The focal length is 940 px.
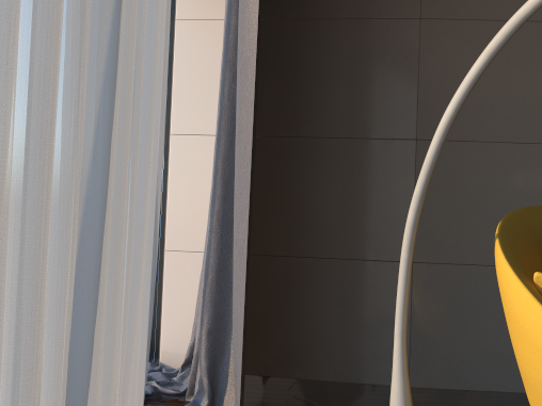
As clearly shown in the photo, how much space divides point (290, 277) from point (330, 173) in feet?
2.12

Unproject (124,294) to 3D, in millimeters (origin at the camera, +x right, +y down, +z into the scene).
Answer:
(-418, 260, 2678)

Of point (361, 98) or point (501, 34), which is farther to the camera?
point (361, 98)

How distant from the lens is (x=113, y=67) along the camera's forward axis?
6.41ft

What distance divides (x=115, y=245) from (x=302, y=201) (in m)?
3.08

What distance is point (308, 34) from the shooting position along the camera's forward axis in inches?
215

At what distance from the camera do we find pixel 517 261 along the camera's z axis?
3.43 m

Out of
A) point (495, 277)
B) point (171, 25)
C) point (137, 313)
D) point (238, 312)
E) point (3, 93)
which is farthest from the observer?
point (171, 25)

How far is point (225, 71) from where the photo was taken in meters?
3.88

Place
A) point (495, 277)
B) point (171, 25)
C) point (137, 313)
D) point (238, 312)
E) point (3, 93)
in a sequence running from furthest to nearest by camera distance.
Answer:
point (171, 25), point (495, 277), point (238, 312), point (137, 313), point (3, 93)

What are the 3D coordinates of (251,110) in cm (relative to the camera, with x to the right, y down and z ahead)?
(-7, -35, 349)

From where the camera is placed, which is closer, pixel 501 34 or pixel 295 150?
pixel 501 34

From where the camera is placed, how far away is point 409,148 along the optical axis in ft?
17.5

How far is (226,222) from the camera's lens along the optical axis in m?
3.85

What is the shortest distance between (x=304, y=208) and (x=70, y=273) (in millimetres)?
3884

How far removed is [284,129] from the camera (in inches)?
216

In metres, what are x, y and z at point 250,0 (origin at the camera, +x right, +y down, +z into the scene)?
(-0.08, -0.77, 3.54)

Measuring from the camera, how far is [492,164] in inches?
209

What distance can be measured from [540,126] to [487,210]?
0.56 metres

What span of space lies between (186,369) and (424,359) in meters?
1.34

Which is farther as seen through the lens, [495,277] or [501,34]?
[495,277]

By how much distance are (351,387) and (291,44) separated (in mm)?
1996

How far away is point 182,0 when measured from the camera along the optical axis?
564cm
